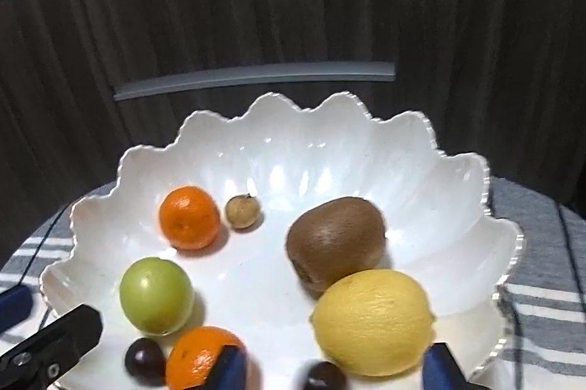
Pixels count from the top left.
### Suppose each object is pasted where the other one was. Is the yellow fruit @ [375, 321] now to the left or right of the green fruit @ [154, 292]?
Left.

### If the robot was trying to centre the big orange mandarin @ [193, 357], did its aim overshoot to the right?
Yes.

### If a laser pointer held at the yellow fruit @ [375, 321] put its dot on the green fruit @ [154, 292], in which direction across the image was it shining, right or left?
Left.

